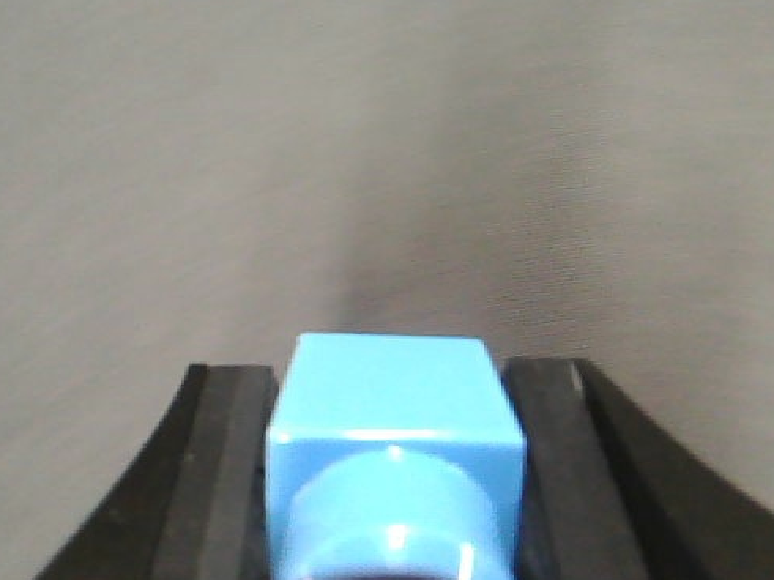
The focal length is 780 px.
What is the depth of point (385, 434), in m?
0.09
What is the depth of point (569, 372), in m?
0.10
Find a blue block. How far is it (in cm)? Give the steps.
Location: (398, 446)
Edges: (266, 470), (521, 475)
Apparent size = √((521 - 266)² + (475 - 470)²) = 255 px
Physical size ≈ 2.9 cm
Distance = focal length · physical size / apparent size = 780 · 2.9 / 255 = 8.9 cm
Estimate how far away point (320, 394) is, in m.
0.09
